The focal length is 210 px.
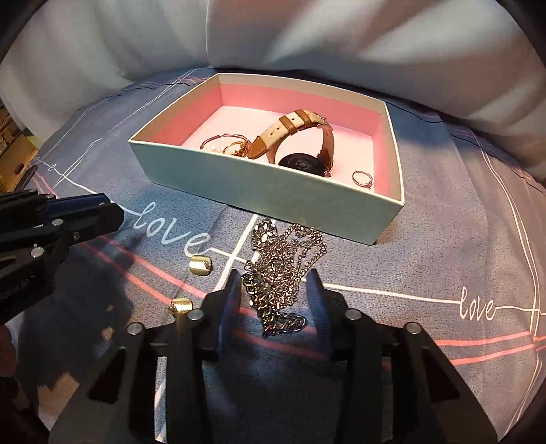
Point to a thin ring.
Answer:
(362, 178)

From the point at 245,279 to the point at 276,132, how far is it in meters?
0.095

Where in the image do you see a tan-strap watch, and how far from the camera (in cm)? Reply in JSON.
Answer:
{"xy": [300, 140], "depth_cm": 20.0}

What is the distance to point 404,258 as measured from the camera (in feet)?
0.403

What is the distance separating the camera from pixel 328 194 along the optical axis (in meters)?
0.113

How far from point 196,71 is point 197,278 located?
0.463 metres

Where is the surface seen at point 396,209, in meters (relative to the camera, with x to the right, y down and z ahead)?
(0.069, -0.006, 0.101)

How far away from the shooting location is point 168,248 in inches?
5.15

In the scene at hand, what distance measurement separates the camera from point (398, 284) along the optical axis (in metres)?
0.113

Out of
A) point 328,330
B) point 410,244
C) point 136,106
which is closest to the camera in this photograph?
point 328,330

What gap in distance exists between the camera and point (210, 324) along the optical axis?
70 mm

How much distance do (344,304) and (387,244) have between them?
0.073m

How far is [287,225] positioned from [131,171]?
165mm

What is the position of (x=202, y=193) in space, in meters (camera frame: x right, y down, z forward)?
(-0.053, -0.021, 0.154)

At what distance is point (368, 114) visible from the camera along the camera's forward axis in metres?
0.191

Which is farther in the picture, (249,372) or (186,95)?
(186,95)

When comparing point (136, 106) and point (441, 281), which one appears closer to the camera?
point (441, 281)

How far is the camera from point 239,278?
4.61 inches

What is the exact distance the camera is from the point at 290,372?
0.088 meters
